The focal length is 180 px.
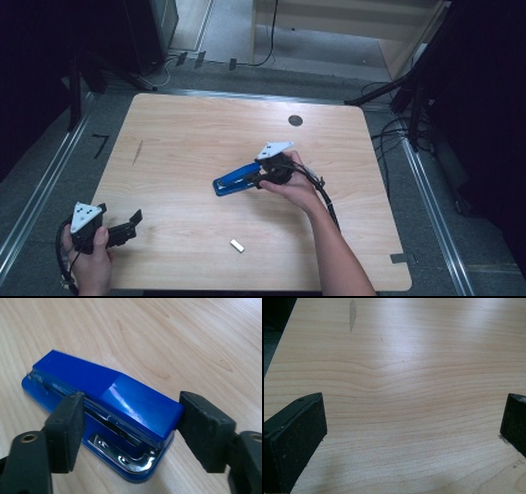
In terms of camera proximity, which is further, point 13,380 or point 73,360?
point 13,380

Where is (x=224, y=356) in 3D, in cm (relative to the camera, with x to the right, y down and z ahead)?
(9.8, -4.2, 19.6)

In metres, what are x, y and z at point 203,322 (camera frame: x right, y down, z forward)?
(0.087, -0.089, 0.222)

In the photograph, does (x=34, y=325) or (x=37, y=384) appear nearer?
(x=37, y=384)

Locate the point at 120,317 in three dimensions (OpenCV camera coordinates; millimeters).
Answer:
(-13, -97, 217)

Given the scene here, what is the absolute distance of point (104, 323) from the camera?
21.0 cm

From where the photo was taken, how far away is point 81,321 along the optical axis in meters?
0.21

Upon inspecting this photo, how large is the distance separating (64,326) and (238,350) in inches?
7.78

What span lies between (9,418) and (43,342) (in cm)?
9.1

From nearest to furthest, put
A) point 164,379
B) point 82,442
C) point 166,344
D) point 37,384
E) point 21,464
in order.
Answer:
point 21,464
point 82,442
point 37,384
point 164,379
point 166,344

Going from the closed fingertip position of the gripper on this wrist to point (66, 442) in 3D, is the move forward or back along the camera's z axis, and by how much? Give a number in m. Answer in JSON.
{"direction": "back", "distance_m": 0.045}

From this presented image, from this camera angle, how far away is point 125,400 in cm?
9.1

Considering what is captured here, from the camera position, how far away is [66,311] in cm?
21.7

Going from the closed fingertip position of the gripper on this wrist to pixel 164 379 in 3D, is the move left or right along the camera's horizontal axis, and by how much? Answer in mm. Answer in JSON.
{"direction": "right", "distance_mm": 31}

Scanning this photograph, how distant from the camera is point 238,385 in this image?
178 mm

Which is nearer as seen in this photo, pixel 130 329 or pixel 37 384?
pixel 37 384

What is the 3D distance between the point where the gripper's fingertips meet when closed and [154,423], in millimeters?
31

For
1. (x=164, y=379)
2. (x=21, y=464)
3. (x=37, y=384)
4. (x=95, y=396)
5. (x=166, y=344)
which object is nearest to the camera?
(x=21, y=464)

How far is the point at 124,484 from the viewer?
127 mm

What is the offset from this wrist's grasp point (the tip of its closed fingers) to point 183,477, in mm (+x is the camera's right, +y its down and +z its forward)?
(38, 53, 20)

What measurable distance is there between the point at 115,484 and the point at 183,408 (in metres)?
0.08

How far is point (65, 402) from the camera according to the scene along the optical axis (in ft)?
0.27

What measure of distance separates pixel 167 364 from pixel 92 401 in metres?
0.11

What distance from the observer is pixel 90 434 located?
0.391 ft

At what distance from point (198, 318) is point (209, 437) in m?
0.20

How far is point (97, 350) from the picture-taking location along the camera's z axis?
18.8 centimetres

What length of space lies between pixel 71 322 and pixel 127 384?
153mm
